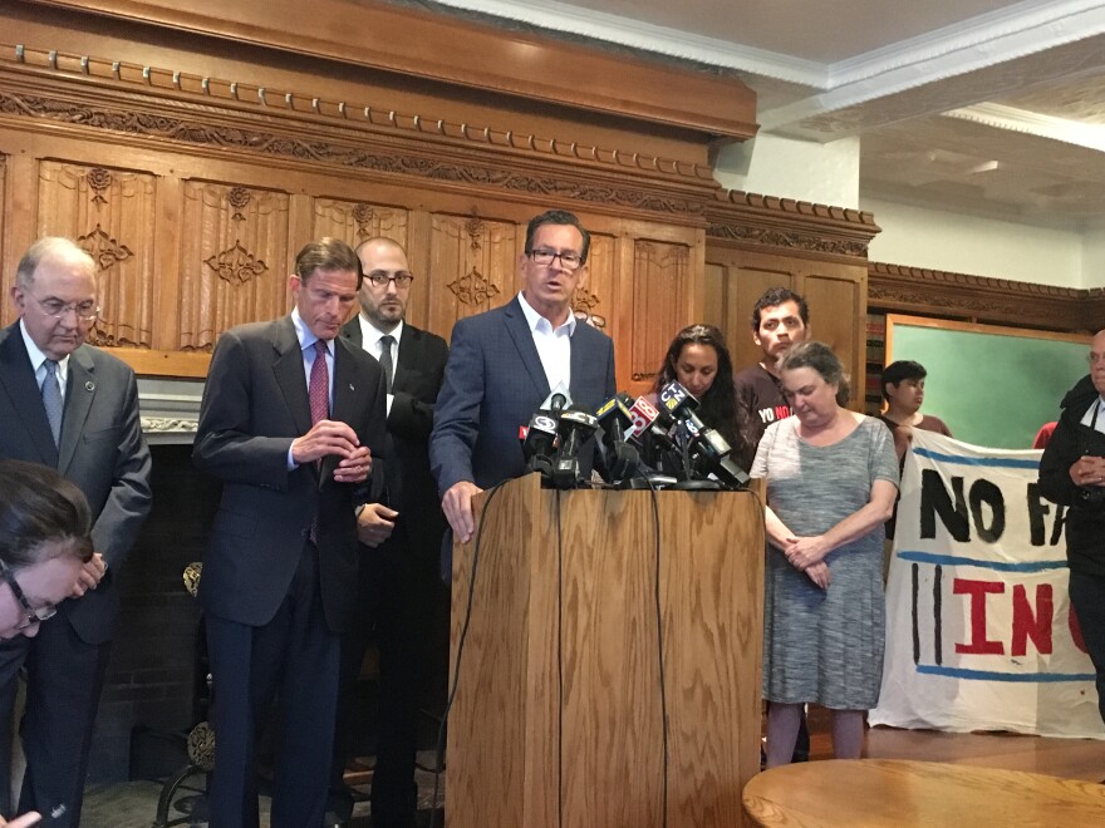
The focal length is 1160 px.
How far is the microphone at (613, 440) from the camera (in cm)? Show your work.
Edge pixels: (615, 394), (618, 485)
True size across the view ≈ 18.2 cm
Size in pixels = sqrt((618 - 615)^2 + (485 - 394)^2) = 91 px
Distance from the camera = focal length * true size / size in pixels = 1160 * 18.2 / 91 = 232.0 cm
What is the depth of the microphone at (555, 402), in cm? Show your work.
Edge pixels: (567, 387), (550, 417)
True size across the view ≈ 6.9 cm
Size in pixels = sqrt((567 - 550)^2 + (417 - 387)^2) = 34 px
Distance from the camera = focal length * true size / size in pixels = 1160 * 6.9 / 34 = 235.4 cm
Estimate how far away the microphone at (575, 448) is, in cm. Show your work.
Edge pixels: (574, 408), (564, 489)
True size across the view ≈ 15.6 cm
Size in pixels = sqrt((574 - 564)^2 + (489 - 408)^2) = 82 px
Distance from the camera = focal length * true size / size in pixels = 1160 * 15.6 / 82 = 220.7 cm
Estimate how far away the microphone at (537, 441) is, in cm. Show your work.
Edge pixels: (544, 410), (534, 472)
True size across the view ≈ 12.2 cm
Size in pixels = sqrt((544 - 534)^2 + (472 - 410)^2) = 63 px
Distance from the camera = focal length * true size / size in pixels = 1160 * 12.2 / 63 = 224.6 cm
